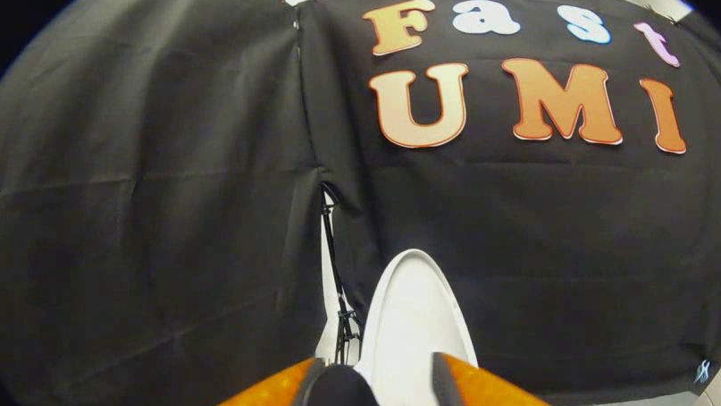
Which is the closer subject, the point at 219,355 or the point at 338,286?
the point at 219,355

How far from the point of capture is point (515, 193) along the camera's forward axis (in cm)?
84.4

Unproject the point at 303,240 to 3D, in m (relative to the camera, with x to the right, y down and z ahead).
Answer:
(-0.211, 0.152, 1.054)

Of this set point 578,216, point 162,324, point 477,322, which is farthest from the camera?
point 477,322

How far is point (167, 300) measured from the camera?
1.760 ft

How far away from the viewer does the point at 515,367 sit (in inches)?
34.22

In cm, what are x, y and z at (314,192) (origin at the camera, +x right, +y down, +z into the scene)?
(-18.0, -4.9, 114.8)

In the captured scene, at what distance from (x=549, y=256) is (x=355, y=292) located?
81.4 cm

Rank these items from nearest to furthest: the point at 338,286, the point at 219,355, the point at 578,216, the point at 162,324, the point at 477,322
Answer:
the point at 162,324 → the point at 219,355 → the point at 578,216 → the point at 477,322 → the point at 338,286

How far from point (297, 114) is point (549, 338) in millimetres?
1387

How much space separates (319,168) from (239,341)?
799 mm

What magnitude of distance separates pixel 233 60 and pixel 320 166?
0.610 meters

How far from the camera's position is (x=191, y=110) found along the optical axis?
2.279ft

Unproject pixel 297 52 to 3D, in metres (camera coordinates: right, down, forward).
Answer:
(-0.293, -0.794, 1.146)

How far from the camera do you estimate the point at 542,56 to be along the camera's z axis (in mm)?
733

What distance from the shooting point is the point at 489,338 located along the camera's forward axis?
0.925 m

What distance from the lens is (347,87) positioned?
112.9 centimetres

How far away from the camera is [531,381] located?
2.720 ft

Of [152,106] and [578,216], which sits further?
[578,216]

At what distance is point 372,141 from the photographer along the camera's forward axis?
109.7 cm

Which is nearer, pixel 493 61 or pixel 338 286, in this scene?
pixel 493 61

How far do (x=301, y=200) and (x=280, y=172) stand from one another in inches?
5.93

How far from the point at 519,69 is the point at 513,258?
0.744 m
